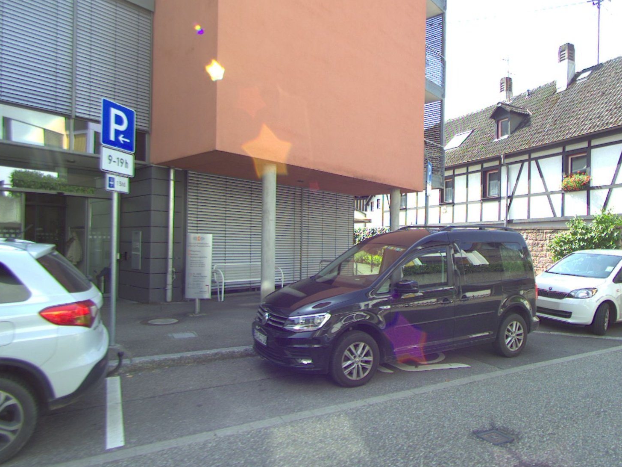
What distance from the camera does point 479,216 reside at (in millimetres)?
19040

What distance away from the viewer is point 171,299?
9.91 m

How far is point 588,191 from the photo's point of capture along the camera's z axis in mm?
14217

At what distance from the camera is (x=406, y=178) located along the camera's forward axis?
12437 millimetres

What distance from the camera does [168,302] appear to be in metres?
9.60

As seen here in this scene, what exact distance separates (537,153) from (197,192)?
1342 centimetres

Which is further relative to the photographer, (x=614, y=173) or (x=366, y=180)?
(x=614, y=173)

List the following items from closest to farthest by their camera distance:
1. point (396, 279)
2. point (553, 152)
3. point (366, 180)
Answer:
point (396, 279) < point (366, 180) < point (553, 152)

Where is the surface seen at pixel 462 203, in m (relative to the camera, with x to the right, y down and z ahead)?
(7.48, -1.41, 20.10)

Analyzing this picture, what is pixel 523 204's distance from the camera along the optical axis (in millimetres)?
16821

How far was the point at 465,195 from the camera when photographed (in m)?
19.9

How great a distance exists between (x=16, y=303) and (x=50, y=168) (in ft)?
25.5

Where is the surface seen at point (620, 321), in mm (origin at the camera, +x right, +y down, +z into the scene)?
(6247, 1714, 7926)

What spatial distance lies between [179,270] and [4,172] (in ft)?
15.4

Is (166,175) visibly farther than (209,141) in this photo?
Yes

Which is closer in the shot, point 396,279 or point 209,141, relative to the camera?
point 396,279

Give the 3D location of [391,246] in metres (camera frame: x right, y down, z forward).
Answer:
(1.06, 0.17, 5.41)

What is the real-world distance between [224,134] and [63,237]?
29.3 feet

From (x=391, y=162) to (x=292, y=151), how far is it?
375cm

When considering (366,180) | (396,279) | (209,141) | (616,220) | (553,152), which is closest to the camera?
(396,279)

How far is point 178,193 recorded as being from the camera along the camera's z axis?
404 inches

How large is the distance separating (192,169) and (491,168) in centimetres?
1393

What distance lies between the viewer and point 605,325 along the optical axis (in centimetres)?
752
